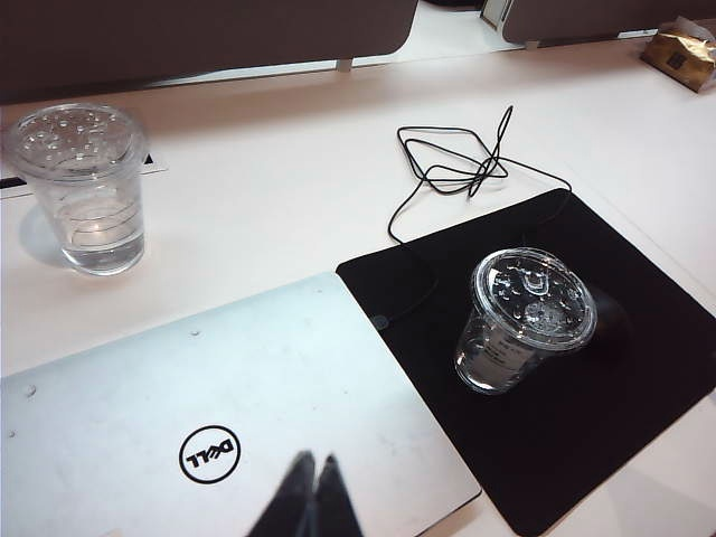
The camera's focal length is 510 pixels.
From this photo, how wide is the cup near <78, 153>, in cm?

8.8 cm

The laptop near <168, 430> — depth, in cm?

35.7 cm

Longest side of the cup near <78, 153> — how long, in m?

0.138 m

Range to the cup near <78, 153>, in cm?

37.2 cm

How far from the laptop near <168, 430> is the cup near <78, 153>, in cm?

21.0 cm

